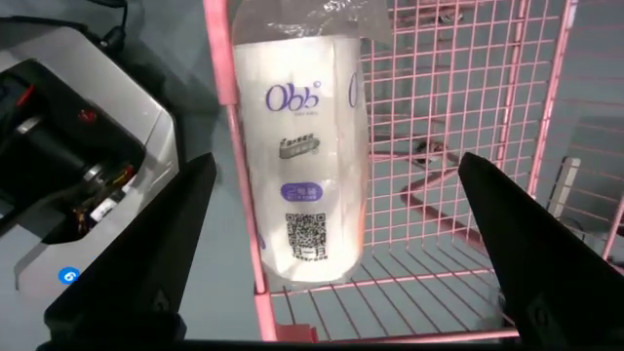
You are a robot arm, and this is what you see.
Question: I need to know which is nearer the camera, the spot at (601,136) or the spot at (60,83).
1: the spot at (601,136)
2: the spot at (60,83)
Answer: 2

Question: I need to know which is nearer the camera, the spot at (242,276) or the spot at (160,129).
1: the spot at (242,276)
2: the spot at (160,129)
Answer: 2

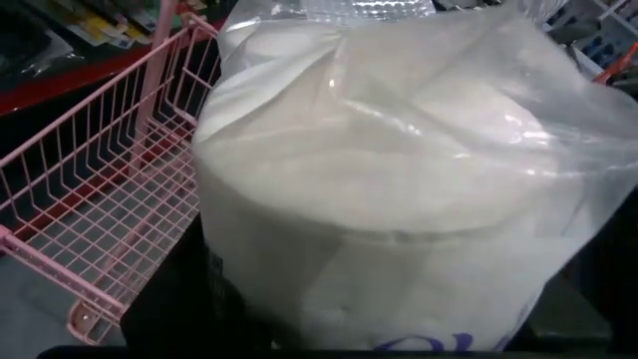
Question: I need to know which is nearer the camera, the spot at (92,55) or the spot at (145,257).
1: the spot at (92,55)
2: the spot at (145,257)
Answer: 1

